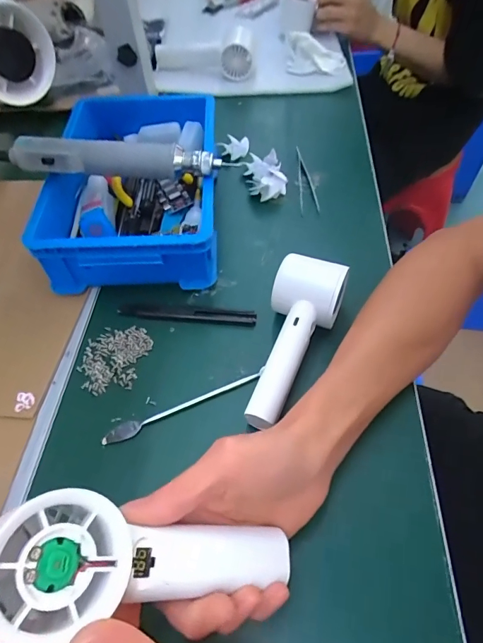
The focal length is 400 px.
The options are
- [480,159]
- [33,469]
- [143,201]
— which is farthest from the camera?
[480,159]

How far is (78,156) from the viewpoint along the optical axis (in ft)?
1.230

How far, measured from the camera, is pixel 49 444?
12.59 inches

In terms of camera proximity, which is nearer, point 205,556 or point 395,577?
point 205,556

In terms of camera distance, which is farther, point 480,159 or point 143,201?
point 480,159

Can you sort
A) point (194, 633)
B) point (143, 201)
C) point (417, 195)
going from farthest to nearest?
point (417, 195)
point (143, 201)
point (194, 633)

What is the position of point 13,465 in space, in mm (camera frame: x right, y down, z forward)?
(-177, 112, 314)

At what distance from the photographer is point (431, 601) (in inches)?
11.78

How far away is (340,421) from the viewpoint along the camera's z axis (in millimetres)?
271

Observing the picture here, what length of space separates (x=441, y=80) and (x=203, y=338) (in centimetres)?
73.0

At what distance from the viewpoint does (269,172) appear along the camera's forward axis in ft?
1.551

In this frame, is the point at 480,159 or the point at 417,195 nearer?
the point at 417,195

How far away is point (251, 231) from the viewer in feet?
1.505

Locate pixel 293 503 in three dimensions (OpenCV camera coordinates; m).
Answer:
(0.032, 0.112, 0.249)

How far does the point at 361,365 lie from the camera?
0.291 metres

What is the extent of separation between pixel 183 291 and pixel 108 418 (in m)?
0.142

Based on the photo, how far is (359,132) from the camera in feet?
1.988

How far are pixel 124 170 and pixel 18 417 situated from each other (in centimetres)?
24.4

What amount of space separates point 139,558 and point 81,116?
19.71 inches

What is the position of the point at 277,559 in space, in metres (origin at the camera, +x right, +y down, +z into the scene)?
(0.021, 0.137, 0.233)

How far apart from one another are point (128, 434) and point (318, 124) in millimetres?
523

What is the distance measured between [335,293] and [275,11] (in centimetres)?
71.1

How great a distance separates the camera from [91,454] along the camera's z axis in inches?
12.44
